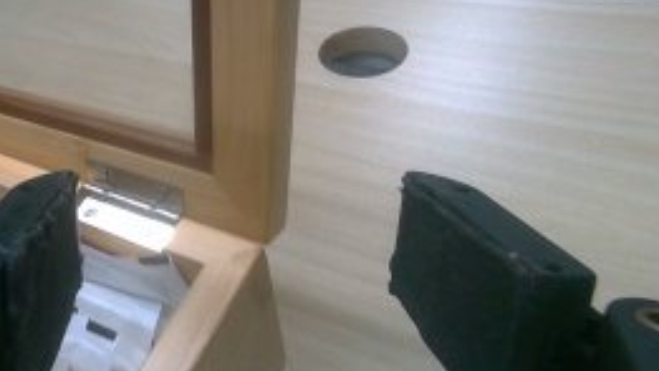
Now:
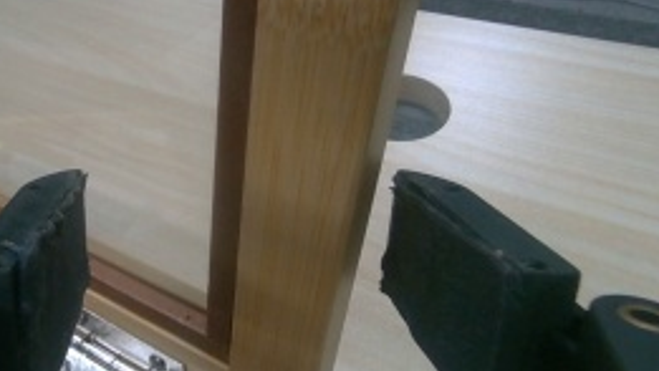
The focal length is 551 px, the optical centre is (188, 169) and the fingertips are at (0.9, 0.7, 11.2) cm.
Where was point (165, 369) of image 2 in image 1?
[168, 199]
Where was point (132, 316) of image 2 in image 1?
[141, 157]
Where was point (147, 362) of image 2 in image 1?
[155, 196]
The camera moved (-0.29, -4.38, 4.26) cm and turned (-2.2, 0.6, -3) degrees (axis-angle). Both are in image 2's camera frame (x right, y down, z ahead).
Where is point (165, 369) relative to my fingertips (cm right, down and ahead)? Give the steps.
Match in image 1: (168, 199)
Lens distortion: small
Corrected for the turn = (168, 199) rotated by (2.2, -0.6, 3) degrees = (161, 177)
Shift in y = 177 - 369 = -192 px
Pixels from centre = 177 - 169 = 8 px
Depth = (focal length · move down - pixels from centre · move ahead) / shift = (551 · (-4.38) - 8 · 4.26) / (-192) = (-2413.38 - 34.08) / (-192) = -2447.46 / (-192) = 12.7 cm
Right of the camera = (x - centre x) · depth / focal length = (165 - 188) · 12.7 / 551 = -0.5 cm
Down from the camera = (y - centre y) · depth / focal length = (369 - 169) · 12.7 / 551 = 4.6 cm
From the fingertips = (right, down, depth) - fingertips = (-0.5, 4.6, 12.7) - (0.9, 0.7, 11.2) = (-1.4, 3.9, 1.5) cm
Would closing now pinch that exact spot? no
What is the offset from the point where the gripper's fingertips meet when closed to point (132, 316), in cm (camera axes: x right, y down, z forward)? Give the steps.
Match in image 1: (141, 157)
Lens distortion: small
Corrected for the turn = (141, 157) rotated by (2.2, -0.6, 3) degrees = (136, 133)
Shift in y = 133 - 316 = -183 px
Pixels from centre = 133 - 169 = -36 px
Depth = (focal length · move down - pixels from centre · move ahead) / shift = (551 · (-4.38) - (-36) · 4.26) / (-183) = (-2413.38 - (-153.36)) / (-183) = -2260.02 / (-183) = 12.3 cm
Right of the camera = (x - centre x) · depth / focal length = (132 - 188) · 12.3 / 551 = -1.3 cm
Down from the camera = (y - centre y) · depth / focal length = (316 - 169) · 12.3 / 551 = 3.3 cm
From the fingertips = (right, down, depth) - fingertips = (-1.3, 3.3, 12.3) - (0.9, 0.7, 11.2) = (-2.2, 2.6, 1.1) cm
Would closing now pinch that exact spot? no
